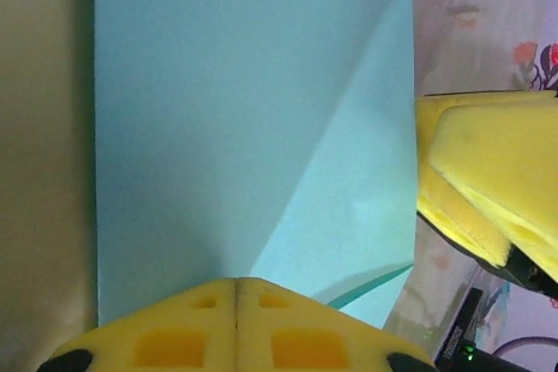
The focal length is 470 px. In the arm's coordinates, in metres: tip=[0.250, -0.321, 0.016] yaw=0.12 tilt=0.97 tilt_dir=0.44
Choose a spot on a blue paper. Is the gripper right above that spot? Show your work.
Blue paper: at (253, 18)
Going straight down, the gripper lands at: (236, 273)
Error right in the image ≈ 0.005 m
Error up in the image ≈ 0.050 m
Image right, in the arm's axes = (cos(yaw), sin(yaw)) = (cos(0.12), sin(0.12)) = (0.993, 0.120)
Image up, in the arm's axes = (-sin(yaw), cos(yaw)) = (-0.120, 0.993)
Move = error right × image right + error up × image up = 0.005 × (0.993, 0.120) + 0.050 × (-0.120, 0.993) = (-0.001, 0.050) m
Goal = tip + move = (0.250, -0.321) + (-0.001, 0.050) = (0.249, -0.271) m
Distance to move = √((-0.001)² + 0.050²) = 0.050 m
Lined up (within 0.02 m)? 0.050 ≥ 0.02, so no
